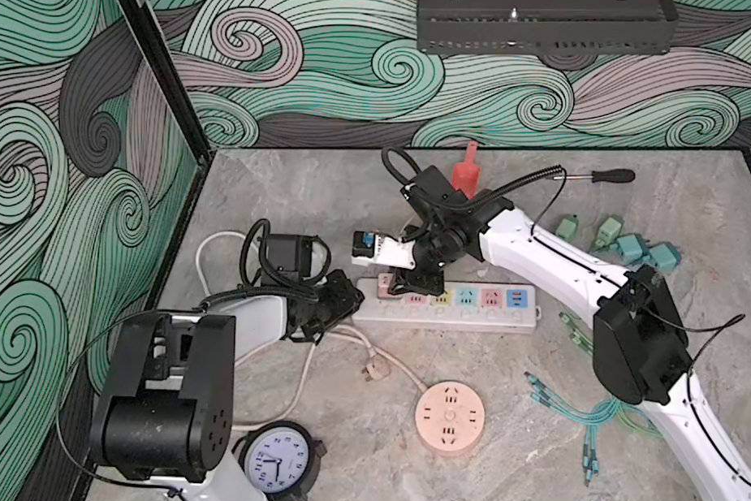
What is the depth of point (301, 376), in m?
0.917
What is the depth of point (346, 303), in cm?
87.5
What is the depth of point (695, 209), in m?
1.141
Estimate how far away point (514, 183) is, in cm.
67.1
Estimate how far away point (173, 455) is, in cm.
46.7
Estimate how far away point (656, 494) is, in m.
0.813
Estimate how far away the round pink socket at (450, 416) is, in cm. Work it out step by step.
Edges: (424, 442), (477, 390)
True span ≈ 10.4 cm
Span in pixels = √((477 - 424)² + (442 - 390)²) = 74 px
Focal length ≈ 590 px
Distance from the camera = focal length · true span / span in pixels = 590 · 10.4 / 74 = 82.9 cm
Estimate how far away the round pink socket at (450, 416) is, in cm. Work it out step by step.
Edges: (424, 390), (477, 442)
True span ≈ 10.4 cm
Span in pixels = √((477 - 424)² + (442 - 390)²) = 74 px
Distance from the camera = focal length · true span / span in pixels = 590 · 10.4 / 74 = 82.9 cm
